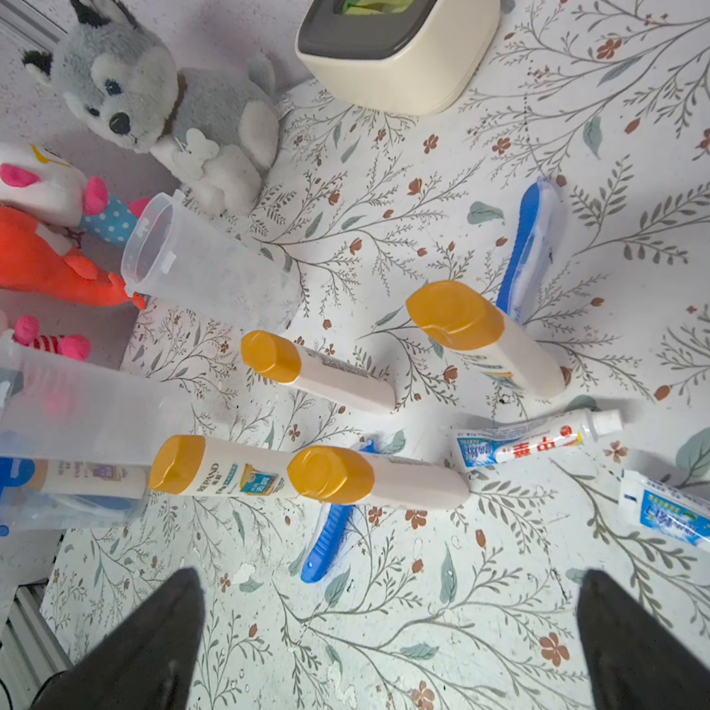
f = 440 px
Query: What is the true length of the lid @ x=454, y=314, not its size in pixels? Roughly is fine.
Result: Estimated 0.04 metres.
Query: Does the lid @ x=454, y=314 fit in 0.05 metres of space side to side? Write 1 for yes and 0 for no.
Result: 1
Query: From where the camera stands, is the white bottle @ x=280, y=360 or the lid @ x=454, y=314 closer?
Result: Closer: the lid
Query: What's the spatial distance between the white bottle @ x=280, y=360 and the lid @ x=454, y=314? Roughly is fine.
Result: About 0.11 metres.
